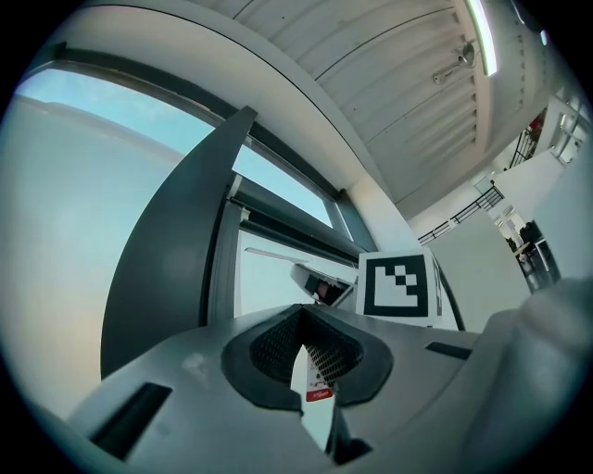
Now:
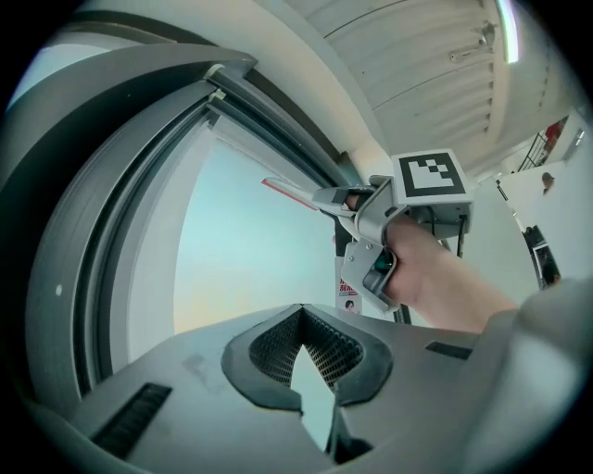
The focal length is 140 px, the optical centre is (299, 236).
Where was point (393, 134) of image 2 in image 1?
[386, 162]
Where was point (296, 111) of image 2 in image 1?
[296, 158]
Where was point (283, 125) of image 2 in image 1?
[298, 224]
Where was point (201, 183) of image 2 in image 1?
[241, 285]
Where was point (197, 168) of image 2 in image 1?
[237, 274]
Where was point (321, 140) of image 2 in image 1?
[320, 181]
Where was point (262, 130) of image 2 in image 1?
[282, 235]
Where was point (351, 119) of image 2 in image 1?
[347, 160]
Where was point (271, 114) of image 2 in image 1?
[288, 218]
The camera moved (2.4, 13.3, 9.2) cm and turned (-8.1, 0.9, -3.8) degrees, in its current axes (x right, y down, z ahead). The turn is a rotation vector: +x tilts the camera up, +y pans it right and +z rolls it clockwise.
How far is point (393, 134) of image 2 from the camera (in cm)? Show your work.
Match in image 1: (386, 162)
Lens distortion: too large to triangulate
Estimated depth ~ 112.4 cm
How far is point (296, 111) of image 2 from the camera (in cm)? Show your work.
Match in image 1: (296, 158)
Lens distortion: too large to triangulate
Estimated depth ~ 70.1 cm
